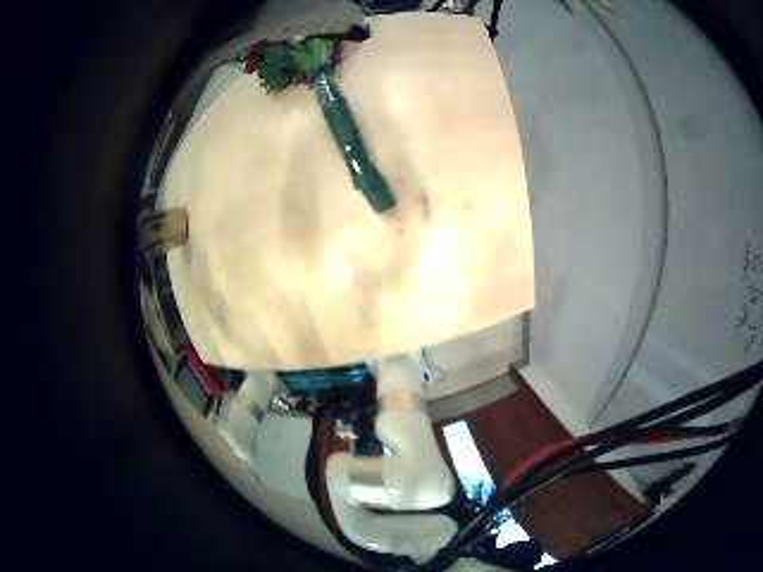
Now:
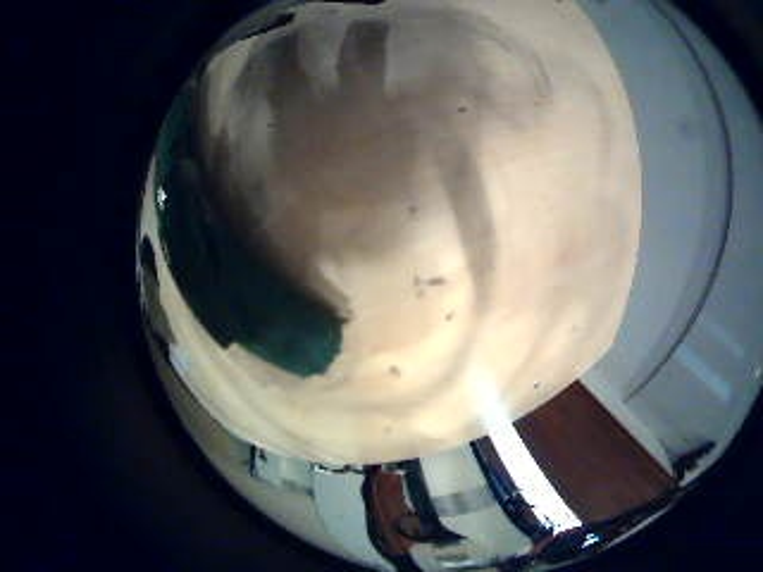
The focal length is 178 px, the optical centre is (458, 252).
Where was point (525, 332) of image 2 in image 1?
[452, 236]
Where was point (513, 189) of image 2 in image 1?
[449, 183]
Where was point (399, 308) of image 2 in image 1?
[412, 206]
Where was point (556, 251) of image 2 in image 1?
[464, 205]
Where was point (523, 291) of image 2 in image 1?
[450, 216]
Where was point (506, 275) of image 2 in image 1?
[444, 207]
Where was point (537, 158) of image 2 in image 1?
[458, 176]
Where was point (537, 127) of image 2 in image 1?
[459, 167]
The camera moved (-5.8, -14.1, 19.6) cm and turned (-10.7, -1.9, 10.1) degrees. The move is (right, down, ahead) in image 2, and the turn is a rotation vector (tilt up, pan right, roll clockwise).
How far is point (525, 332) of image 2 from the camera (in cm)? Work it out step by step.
Match in image 1: (452, 236)
Lens distortion: too large to triangulate
Estimated depth ≈ 11.4 cm
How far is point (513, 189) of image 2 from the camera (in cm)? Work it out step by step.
Match in image 1: (449, 183)
Lens distortion: small
With the camera's turn undone = (449, 183) rotated by (10.7, 1.9, -10.1) degrees = (438, 144)
Disparity in x = 438 − 513 = -75 px
Pixels from centre = 438 − 458 = -20 px
Depth = (focal length × move right − pixels from centre × move ahead) / disparity = (178 × (-5.8) − (-20) × 19.6) / (-75) = (-1032.4 − (-392)) / (-75) = -640.4 / (-75) = 8.5 cm
